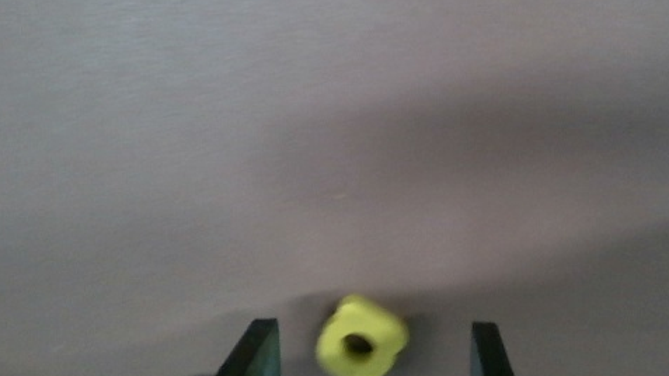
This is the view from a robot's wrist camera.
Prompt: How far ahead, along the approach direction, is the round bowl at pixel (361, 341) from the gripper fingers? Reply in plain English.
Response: The fingertips would draw level with the round bowl at pixel (361, 341) after a forward move of 0.6 inches.

